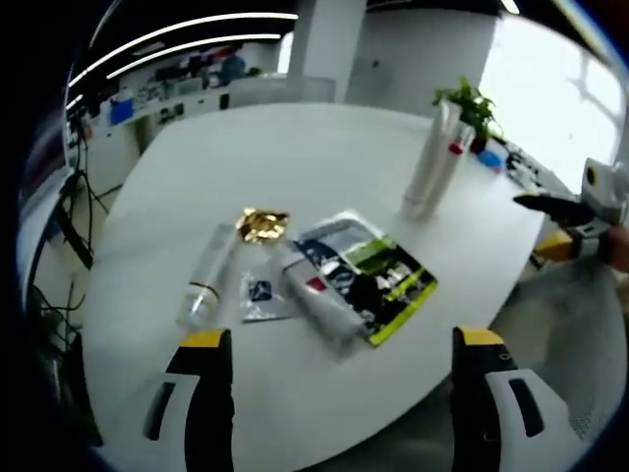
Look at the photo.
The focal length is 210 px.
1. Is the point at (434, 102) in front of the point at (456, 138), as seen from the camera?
Nope
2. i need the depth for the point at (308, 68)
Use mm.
1872
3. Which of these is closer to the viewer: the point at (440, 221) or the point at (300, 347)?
point at (300, 347)
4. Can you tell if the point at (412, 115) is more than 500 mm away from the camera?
Yep
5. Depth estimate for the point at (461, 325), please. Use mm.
190
